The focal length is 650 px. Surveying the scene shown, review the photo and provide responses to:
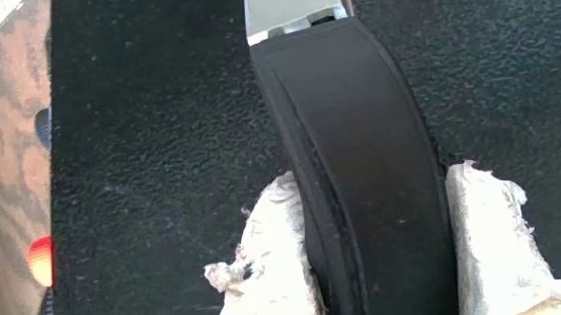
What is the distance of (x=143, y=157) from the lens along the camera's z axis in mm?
163

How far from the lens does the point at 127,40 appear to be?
0.179 metres

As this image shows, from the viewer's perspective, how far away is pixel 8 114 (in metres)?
0.477

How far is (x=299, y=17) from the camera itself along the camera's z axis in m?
0.141

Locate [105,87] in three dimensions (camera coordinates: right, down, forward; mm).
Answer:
(-45, -17, 176)

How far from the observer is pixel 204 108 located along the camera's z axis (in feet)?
0.534

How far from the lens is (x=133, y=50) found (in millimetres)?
177

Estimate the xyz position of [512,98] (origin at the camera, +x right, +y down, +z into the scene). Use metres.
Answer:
(0.052, -0.013, 0.146)

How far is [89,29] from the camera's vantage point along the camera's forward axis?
0.185 m

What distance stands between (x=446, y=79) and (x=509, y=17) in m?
0.021

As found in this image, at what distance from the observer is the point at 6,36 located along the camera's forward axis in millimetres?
497

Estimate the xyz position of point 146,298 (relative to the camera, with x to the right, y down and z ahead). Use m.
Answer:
(-0.030, 0.032, 0.146)

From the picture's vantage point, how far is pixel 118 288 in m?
0.150

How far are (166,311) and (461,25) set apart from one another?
0.095 m

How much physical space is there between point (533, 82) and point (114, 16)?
0.360 ft
